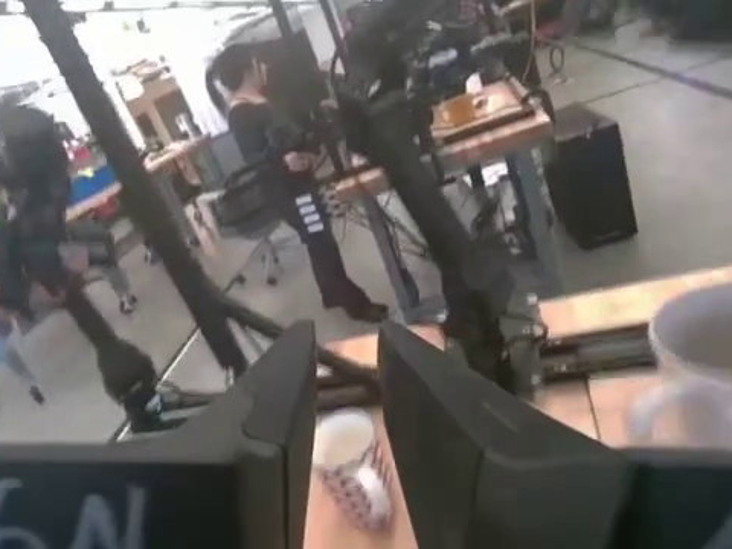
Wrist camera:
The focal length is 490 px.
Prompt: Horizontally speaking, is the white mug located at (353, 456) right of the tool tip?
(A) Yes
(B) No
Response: A

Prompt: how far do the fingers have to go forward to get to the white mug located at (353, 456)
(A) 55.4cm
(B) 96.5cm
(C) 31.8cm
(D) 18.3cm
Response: C

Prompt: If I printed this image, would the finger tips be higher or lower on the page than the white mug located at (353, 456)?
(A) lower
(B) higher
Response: B

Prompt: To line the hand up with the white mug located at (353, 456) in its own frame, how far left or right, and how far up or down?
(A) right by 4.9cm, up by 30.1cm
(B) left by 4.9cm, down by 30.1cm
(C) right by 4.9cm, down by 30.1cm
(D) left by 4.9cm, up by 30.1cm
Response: C

